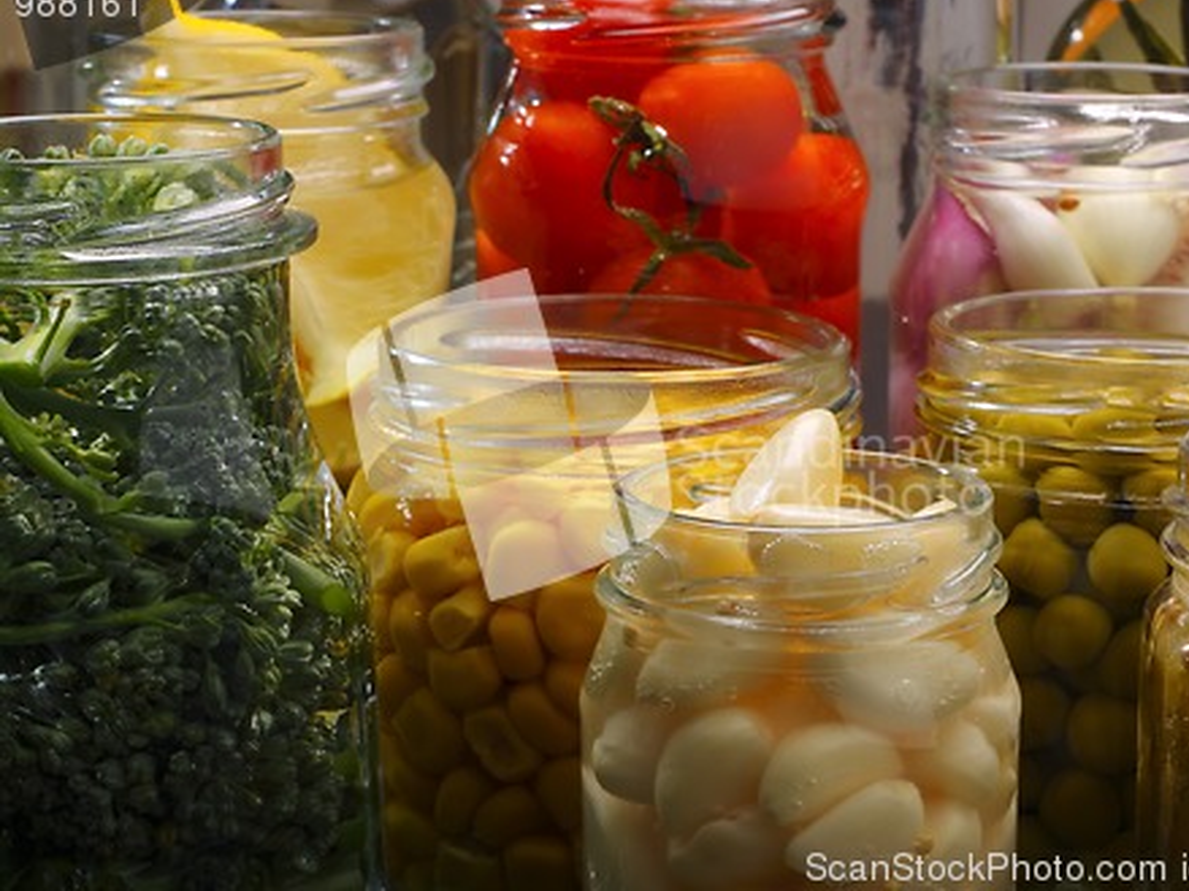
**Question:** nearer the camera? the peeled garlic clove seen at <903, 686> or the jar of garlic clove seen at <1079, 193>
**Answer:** Between the peeled garlic clove seen at <903, 686> and the jar of garlic clove seen at <1079, 193>, the one that comes first in depth is the peeled garlic clove.

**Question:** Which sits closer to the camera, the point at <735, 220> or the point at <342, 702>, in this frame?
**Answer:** Checking the point at <735, 220> against the point at <342, 702>, the one with less depth is the point at <342, 702>.

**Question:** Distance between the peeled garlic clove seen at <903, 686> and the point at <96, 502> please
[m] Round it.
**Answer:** The Euclidean distance from the peeled garlic clove seen at <903, 686> to the point at <96, 502> measures 0.13 meters.

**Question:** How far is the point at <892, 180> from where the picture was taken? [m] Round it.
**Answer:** From where the picture was taken, the point at <892, 180> is about 0.77 meters away.

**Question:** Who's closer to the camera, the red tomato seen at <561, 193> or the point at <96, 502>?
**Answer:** When the red tomato seen at <561, 193> and the point at <96, 502> are compared by distance to the camera, the closer is the point at <96, 502>.

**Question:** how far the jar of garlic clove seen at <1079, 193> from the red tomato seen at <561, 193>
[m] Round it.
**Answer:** The distance of the jar of garlic clove seen at <1079, 193> from the red tomato seen at <561, 193> is about 0.10 meters.

